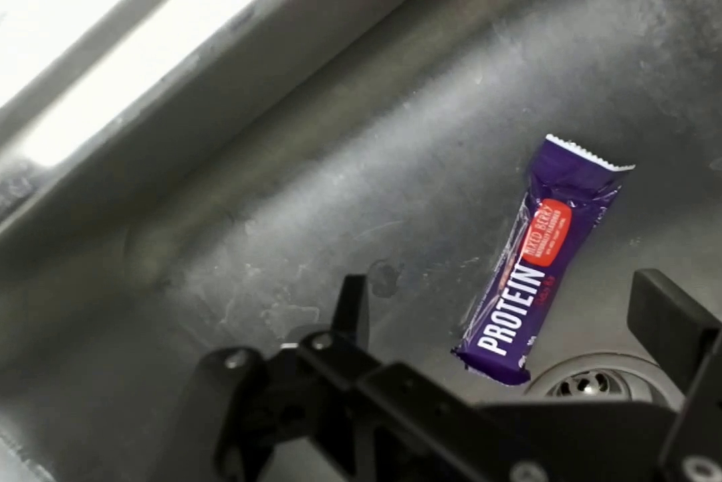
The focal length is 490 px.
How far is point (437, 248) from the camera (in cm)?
28.7
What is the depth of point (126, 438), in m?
0.240
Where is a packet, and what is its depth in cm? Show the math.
Position in the image: (573, 189)
Endpoints: (480, 373), (589, 151)
Size in pixels = sqrt((589 - 480)^2 + (373 - 151)^2) = 247 px
Actual size ≈ 14.0 cm
Depth = focal length * actual size / size in pixels = 490 * 14.0 / 247 = 27.8 cm
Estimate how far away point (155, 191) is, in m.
0.245
